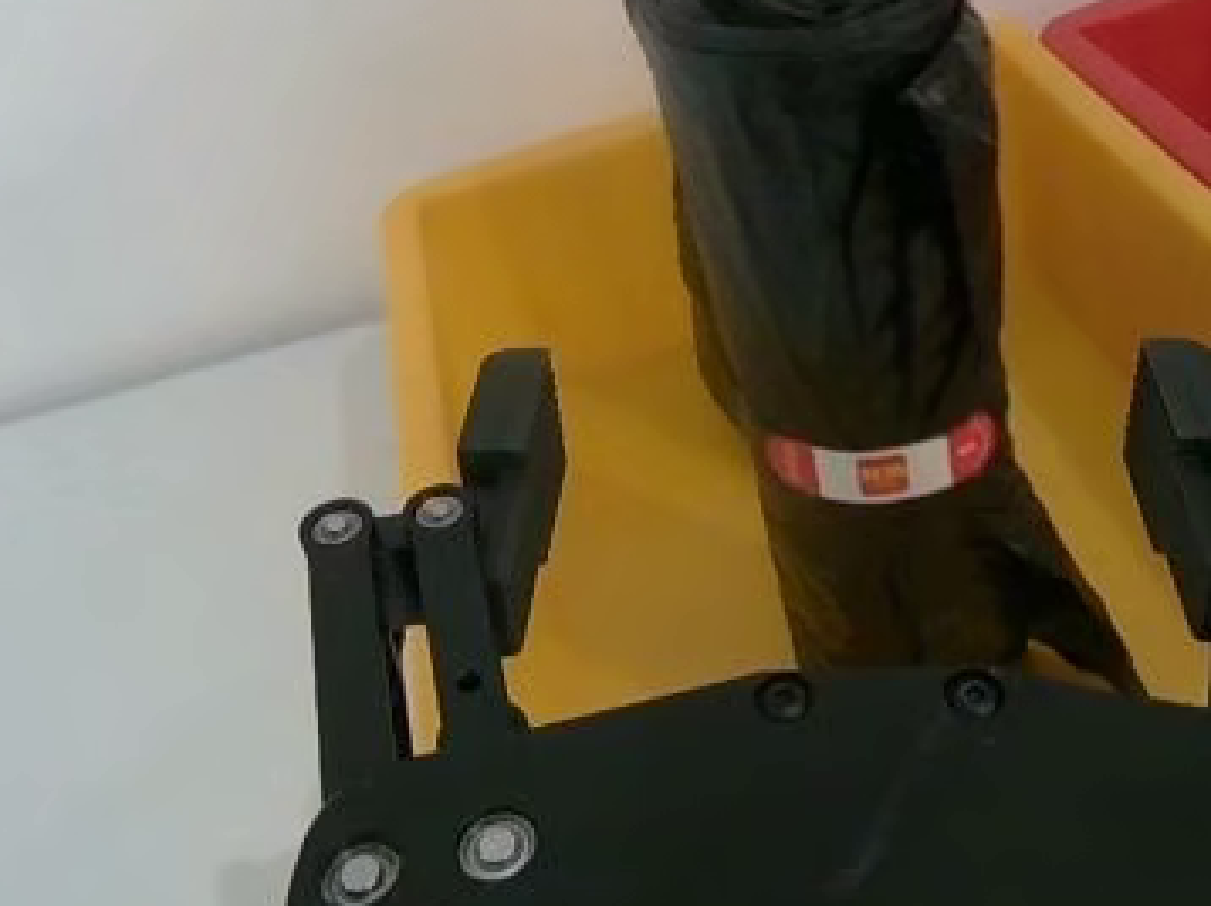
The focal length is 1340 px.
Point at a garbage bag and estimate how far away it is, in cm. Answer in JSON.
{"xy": [823, 62], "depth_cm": 16.9}
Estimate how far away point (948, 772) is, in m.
0.109
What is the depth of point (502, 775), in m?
0.110
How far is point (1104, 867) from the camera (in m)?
0.100
